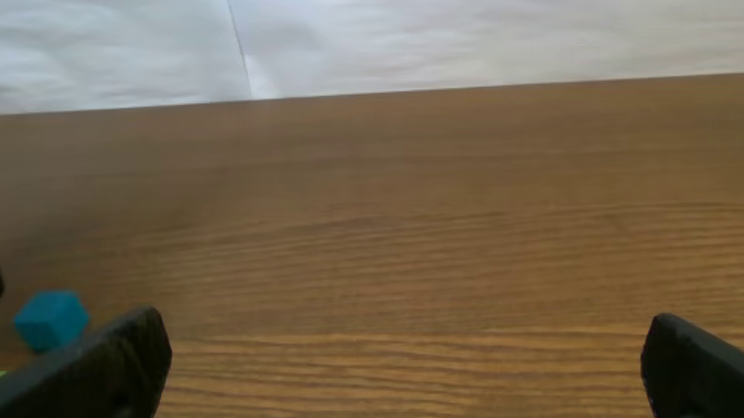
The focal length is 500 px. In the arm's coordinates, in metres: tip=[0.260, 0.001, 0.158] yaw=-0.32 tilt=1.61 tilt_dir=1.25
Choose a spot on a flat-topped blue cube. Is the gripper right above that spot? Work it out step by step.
Flat-topped blue cube: at (50, 319)
Where the gripper would land: below the image
Offset right in the image ~ -0.244 m
Offset up in the image ~ 0.133 m
Image right, in the arm's axes = (cos(yaw), sin(yaw)) = (cos(-0.32), sin(-0.32)) = (0.949, -0.315)
Image up, in the arm's axes = (-sin(yaw), cos(yaw)) = (0.315, 0.949)
Move = offset right * image right + offset up * image up = -0.244 * (0.949, -0.315) + 0.133 * (0.315, 0.949) = (-0.190, 0.203) m
Target = tip + move = (0.260, 0.001) + (-0.190, 0.203) = (0.070, 0.204) m
Distance to move = sqrt((-0.190)**2 + 0.203**2) = 0.278 m
Lined up (within 0.02 m)? 0.278 >= 0.02, so no
